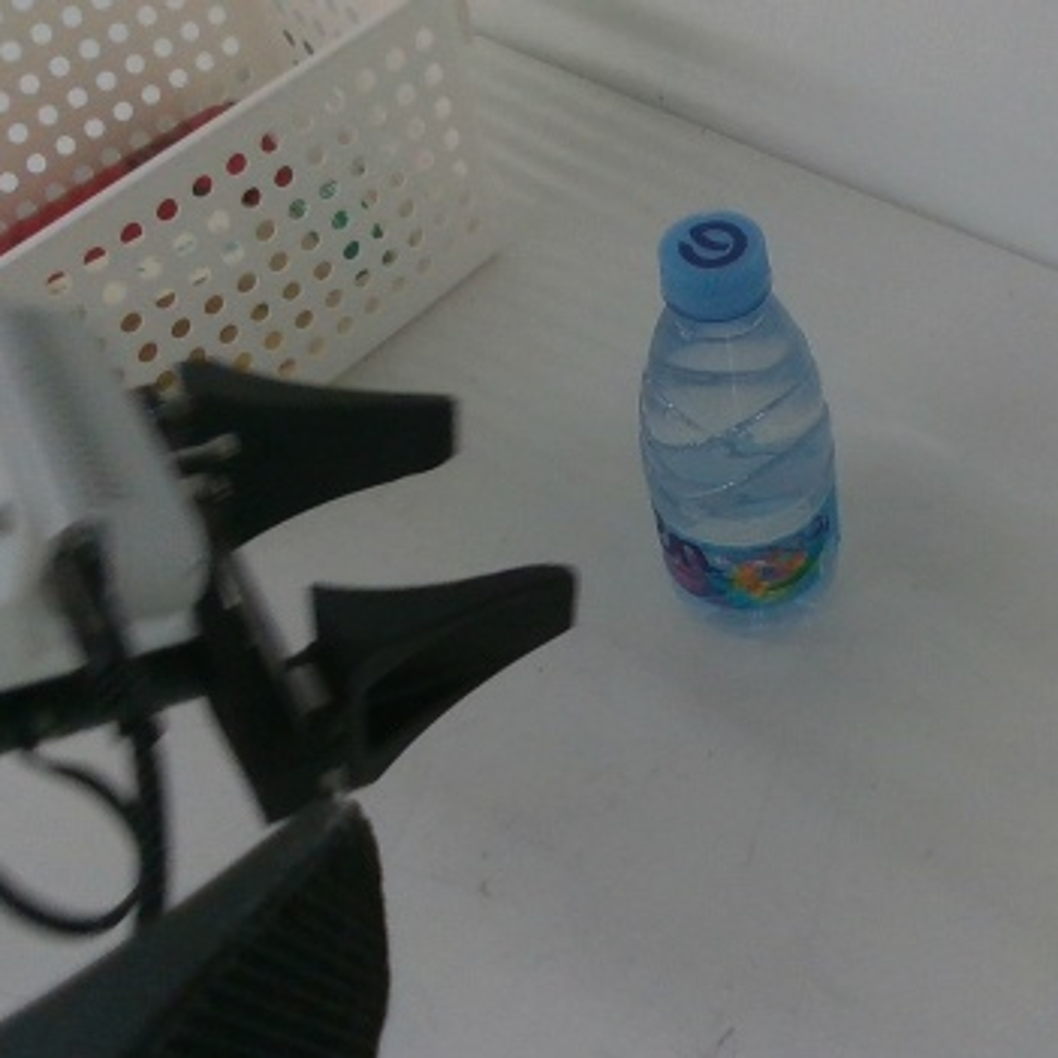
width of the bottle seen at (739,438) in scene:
6 centimetres
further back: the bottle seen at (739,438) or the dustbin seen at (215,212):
the dustbin
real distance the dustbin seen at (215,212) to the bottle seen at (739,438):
22 centimetres
